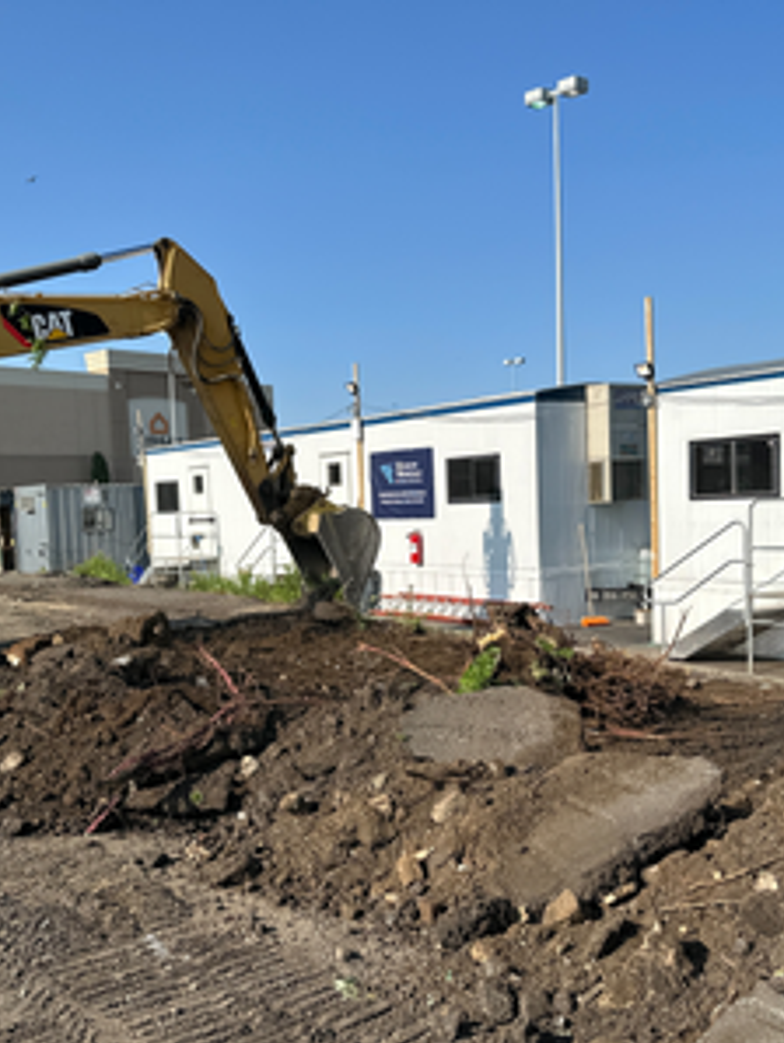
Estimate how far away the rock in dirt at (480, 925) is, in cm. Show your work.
Endpoints: (435, 937), (514, 907)
True size ≈ 37.1 cm
Size in pixels = √((514 − 435)² + (937 − 907)²) = 85 px
Focal length ≈ 1130 px
Distance = focal length × true size ÷ size in pixels = 1130 × 37.1 ÷ 85 = 493.2 cm
